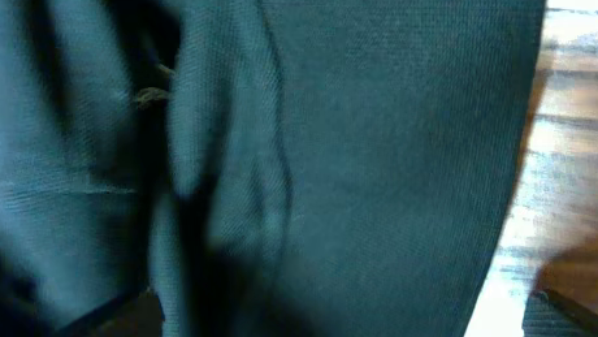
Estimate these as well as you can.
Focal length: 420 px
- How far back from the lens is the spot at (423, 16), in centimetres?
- around 9.2cm
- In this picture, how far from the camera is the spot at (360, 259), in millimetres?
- around 112mm
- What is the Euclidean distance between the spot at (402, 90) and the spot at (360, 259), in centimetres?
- around 4.6cm
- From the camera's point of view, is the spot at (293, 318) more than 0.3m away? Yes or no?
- no
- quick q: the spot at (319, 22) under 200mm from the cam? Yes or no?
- yes
